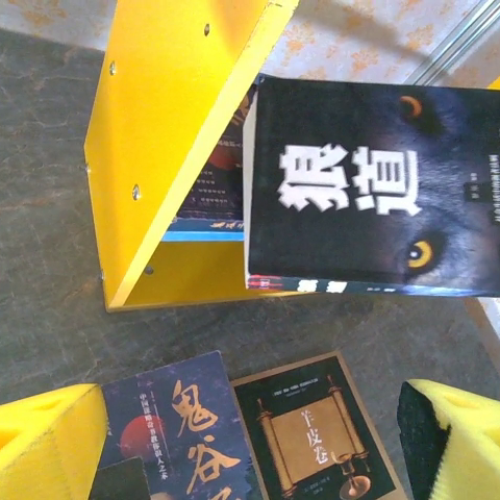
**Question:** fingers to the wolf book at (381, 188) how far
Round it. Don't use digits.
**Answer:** Twenty-one centimetres.

